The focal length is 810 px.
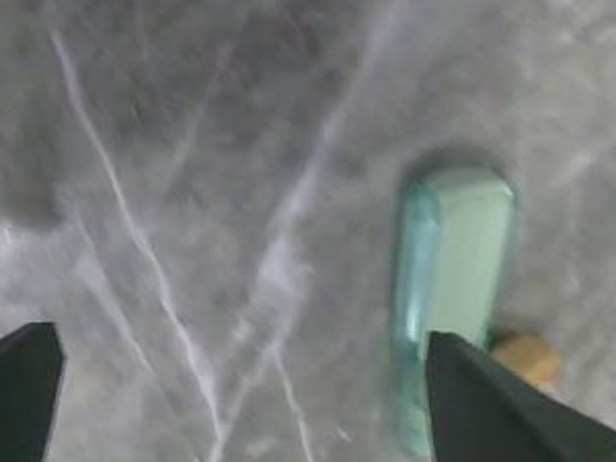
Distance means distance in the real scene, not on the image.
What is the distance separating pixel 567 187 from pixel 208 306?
0.310 ft

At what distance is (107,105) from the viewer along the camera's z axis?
0.16 metres

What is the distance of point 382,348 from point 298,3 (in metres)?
0.10

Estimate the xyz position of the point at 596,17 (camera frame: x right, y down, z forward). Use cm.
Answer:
(6.4, -4.8, 18.3)

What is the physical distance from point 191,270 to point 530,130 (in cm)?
8.6

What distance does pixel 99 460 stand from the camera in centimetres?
20.4

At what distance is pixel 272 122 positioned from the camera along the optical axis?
17.2 centimetres

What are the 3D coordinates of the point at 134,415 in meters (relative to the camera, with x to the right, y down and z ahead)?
(-0.044, 0.047, 0.200)

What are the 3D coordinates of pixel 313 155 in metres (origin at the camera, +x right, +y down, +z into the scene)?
(0.001, -0.017, 0.179)

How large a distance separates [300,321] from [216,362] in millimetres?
23

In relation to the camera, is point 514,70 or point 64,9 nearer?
point 64,9

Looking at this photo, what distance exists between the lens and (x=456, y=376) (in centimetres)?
12.9

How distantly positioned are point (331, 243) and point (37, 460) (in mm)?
85

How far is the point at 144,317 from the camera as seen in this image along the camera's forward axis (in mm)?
187

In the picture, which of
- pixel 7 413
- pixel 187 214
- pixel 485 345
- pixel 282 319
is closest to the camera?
pixel 7 413

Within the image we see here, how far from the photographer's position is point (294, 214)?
185 millimetres

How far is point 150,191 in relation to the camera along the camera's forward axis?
0.563 feet

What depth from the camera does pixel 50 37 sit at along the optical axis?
0.493 feet

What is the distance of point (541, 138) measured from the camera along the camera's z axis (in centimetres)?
19.5

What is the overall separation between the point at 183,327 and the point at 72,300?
27mm

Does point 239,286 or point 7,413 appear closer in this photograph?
point 7,413

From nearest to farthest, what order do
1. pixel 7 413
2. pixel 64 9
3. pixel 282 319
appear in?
1. pixel 7 413
2. pixel 64 9
3. pixel 282 319

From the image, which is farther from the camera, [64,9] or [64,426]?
[64,426]
